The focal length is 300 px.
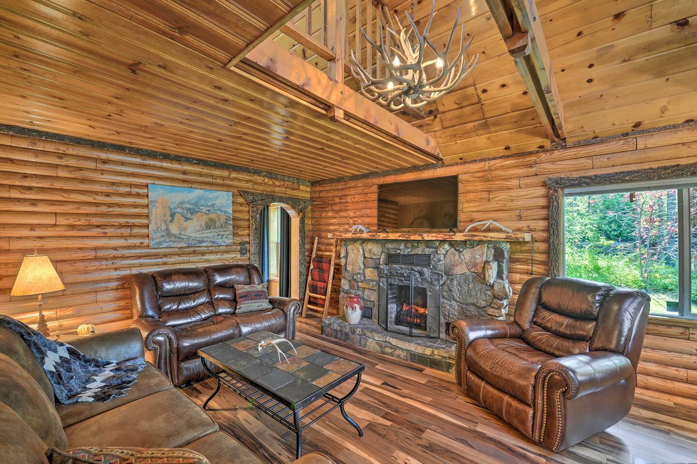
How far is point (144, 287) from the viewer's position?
322 cm

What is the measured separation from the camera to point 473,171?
12.7 ft

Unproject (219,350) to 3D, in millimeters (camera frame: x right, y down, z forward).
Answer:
(-1049, 961, 2430)

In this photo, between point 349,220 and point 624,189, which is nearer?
point 624,189

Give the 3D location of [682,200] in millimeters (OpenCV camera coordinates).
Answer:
(3058, -288, 2744)

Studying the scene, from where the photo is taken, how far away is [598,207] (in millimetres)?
3174

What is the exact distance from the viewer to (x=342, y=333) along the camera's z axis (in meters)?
4.15

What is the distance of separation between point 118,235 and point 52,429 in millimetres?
2991

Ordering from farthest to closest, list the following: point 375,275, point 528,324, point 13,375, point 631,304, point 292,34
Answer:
point 375,275, point 528,324, point 631,304, point 292,34, point 13,375

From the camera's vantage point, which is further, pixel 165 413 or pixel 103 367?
pixel 103 367

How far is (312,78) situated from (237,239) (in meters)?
3.16

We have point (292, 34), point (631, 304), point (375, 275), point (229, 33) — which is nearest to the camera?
point (229, 33)

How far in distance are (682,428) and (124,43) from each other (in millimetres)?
4506

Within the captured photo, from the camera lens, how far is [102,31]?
1.48 metres

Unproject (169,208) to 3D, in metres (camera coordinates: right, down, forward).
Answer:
(-2.34, -0.30, 3.93)

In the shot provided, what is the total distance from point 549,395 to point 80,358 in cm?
309

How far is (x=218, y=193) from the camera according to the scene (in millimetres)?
4383

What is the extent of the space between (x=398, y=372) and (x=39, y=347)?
9.36ft

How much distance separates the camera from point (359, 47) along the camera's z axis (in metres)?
2.62

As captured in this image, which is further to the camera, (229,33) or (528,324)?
(528,324)

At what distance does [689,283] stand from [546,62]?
2.53m

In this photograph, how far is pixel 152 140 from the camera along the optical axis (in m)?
3.28

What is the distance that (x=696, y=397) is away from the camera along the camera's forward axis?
2590mm
